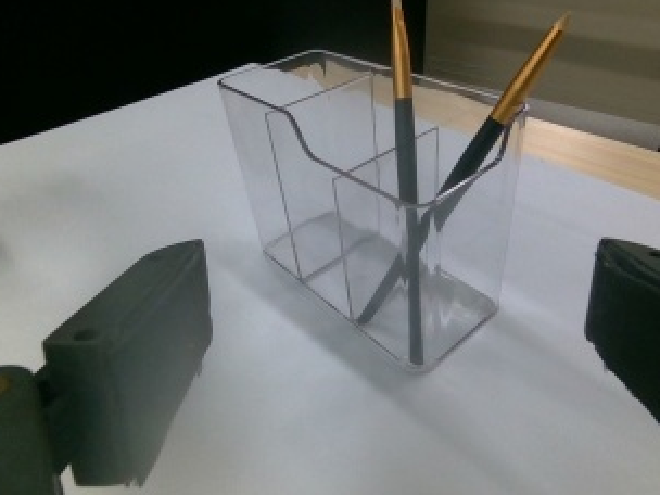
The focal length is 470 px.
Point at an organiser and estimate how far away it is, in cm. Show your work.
Pixel: (309, 103)
Edge pixels: (338, 310), (381, 66)
Size in the image = √((381 − 338)² + (310 − 66)²) = 248 px
Physical size ≈ 11.5 cm
Distance from the camera = focal length × physical size ÷ size in the image = 470 × 11.5 ÷ 248 = 21.8 cm
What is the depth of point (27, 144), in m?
0.433
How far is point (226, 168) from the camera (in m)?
0.362
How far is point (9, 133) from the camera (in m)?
0.996
